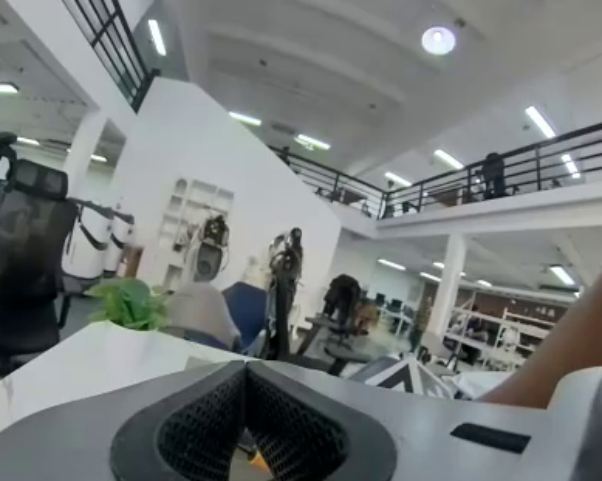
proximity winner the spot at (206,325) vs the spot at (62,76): the spot at (206,325)
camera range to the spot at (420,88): 16.4 feet
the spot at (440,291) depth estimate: 12.1 feet
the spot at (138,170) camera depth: 9.4 feet
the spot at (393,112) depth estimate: 19.7 feet
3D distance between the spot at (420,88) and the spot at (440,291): 15.0 feet
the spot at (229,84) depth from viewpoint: 18.9 feet
